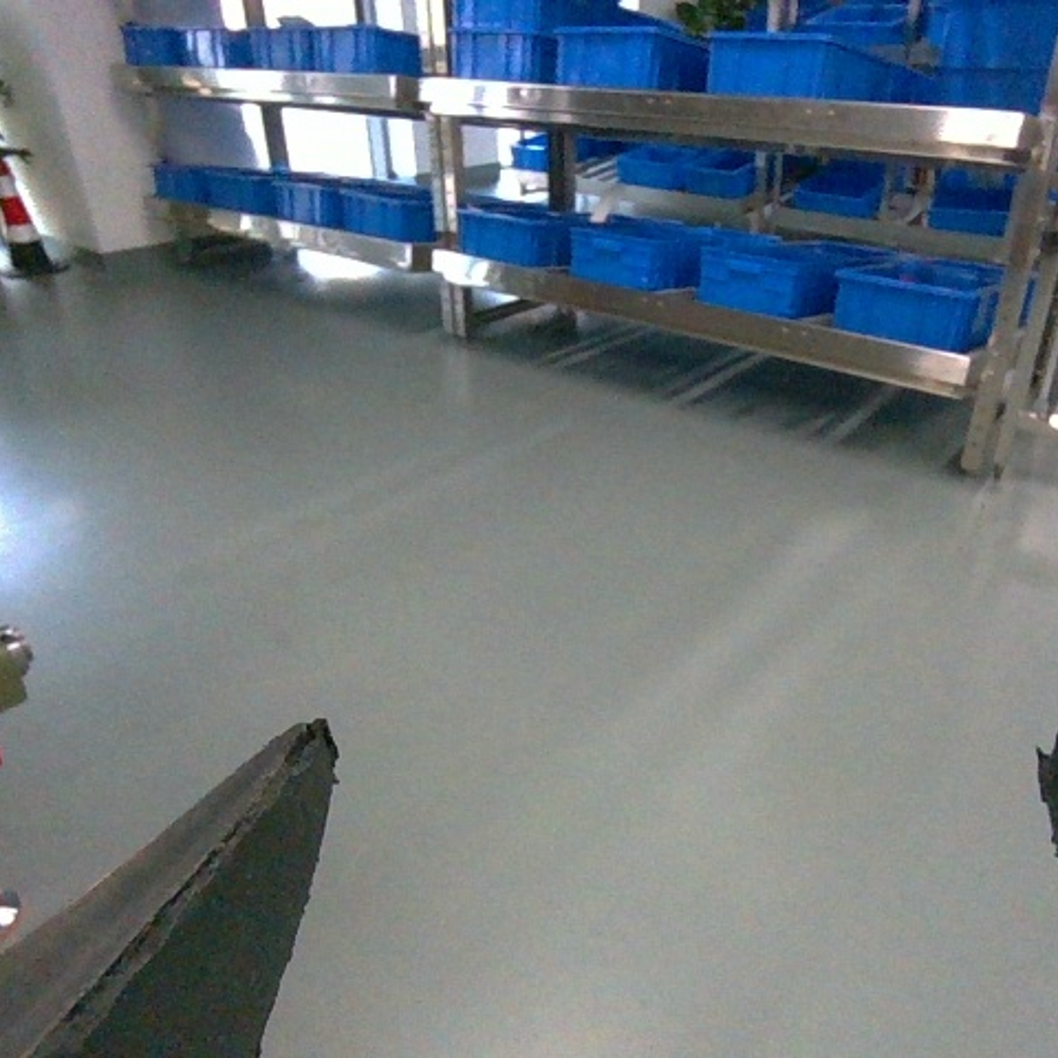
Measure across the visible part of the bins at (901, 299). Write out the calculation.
Real span ≈ 40.9 cm
Edge pixels: (836, 290), (995, 313)
Apparent span = √((995 − 836)² + (313 − 290)²) = 161 px
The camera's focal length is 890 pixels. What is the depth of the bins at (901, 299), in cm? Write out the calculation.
Depth = focal length × real span ÷ apparent span = 890 × 40.9 ÷ 161 = 226.1 cm
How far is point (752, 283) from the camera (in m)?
2.47
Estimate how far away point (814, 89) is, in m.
2.15
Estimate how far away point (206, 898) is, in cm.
7.2
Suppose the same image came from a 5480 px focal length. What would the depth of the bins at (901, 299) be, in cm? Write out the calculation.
Depth = focal length × real span ÷ apparent span = 5480 × 40.9 ÷ 161 = 1392.1 cm
